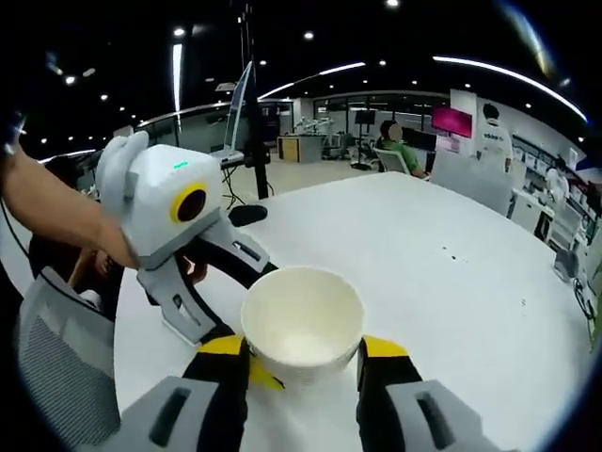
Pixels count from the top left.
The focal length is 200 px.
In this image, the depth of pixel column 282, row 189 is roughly 2955 millimetres.
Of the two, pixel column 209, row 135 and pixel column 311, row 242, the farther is pixel column 209, row 135.
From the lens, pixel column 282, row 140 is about 4748 millimetres away.
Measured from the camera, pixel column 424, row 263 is 314 millimetres away.
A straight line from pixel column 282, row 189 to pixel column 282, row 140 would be 2613 millimetres long.
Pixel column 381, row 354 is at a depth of 80 millimetres.
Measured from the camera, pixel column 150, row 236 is 90 millimetres away.
